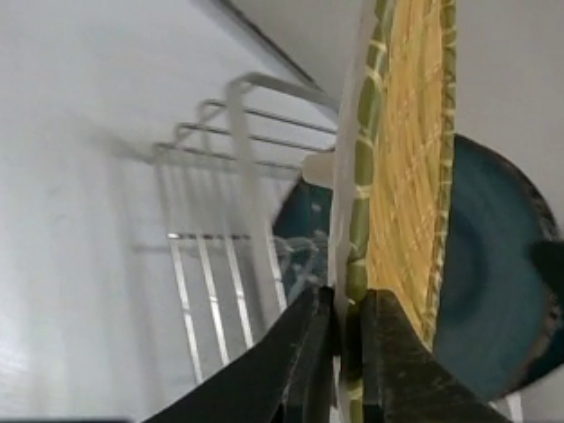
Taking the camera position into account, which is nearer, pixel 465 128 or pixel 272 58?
pixel 272 58

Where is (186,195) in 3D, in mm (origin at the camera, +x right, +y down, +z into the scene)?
(-68, -12, 526)

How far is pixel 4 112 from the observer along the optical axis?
1.388 ft

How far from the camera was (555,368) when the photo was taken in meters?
0.481

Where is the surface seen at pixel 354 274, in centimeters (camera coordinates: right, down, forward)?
(1.4, 1.2, 13.7)

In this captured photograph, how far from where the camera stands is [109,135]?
0.483 metres

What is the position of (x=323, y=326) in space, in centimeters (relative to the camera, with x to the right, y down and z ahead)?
(0.7, 1.9, 11.7)

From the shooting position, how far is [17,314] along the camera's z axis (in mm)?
391

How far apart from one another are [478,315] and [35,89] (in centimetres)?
31.8

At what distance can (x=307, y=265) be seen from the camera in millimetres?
512

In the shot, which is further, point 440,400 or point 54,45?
point 54,45

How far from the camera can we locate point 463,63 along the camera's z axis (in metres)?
0.726

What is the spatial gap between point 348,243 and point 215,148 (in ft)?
1.454

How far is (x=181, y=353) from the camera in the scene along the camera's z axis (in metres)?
0.475

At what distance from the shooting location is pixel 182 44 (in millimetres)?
576

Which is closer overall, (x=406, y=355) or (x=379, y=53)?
(x=406, y=355)

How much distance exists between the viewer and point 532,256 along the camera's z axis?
1.183ft

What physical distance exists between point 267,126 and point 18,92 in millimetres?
254

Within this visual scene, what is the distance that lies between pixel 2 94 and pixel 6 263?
0.329 ft

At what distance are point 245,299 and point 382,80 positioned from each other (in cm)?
42.0

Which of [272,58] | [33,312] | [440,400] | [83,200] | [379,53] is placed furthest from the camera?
[272,58]

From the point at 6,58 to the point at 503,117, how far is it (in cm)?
56.4

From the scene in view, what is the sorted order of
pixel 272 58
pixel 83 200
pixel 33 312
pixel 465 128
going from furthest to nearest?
pixel 465 128 > pixel 272 58 > pixel 83 200 > pixel 33 312
